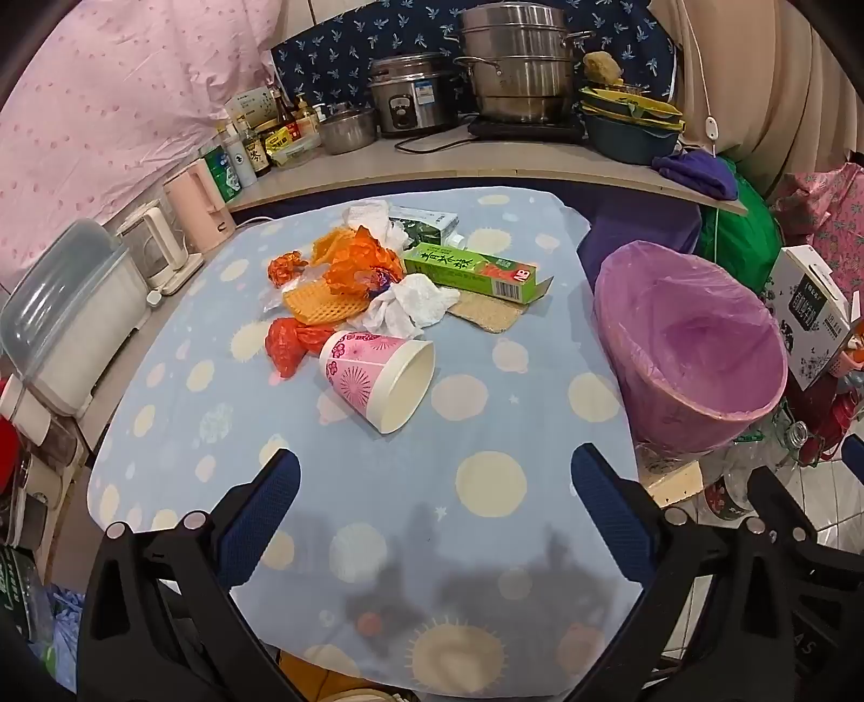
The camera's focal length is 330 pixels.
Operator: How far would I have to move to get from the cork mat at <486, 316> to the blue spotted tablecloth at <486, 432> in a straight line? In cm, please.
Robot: About 13 cm
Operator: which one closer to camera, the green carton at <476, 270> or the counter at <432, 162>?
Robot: The green carton
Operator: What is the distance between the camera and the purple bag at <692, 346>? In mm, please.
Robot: About 382 mm
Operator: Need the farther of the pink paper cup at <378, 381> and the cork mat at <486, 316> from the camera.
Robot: The cork mat
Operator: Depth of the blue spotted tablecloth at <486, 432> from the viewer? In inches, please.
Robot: About 10 in
